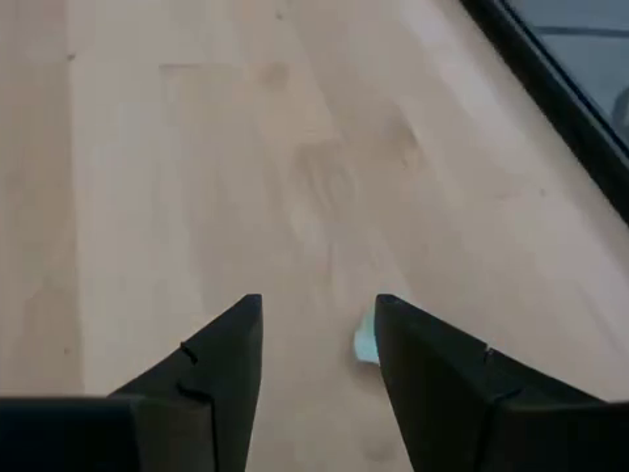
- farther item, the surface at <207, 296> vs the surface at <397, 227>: The surface at <397, 227>.
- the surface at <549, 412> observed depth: 2.0 inches.
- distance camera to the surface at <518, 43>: 12.9 inches.
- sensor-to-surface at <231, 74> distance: 9.6 inches.
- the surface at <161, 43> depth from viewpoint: 9.5 inches.
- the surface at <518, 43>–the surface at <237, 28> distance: 8.2 inches.
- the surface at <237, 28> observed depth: 10.6 inches.
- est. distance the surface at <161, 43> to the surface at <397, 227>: 6.8 inches.
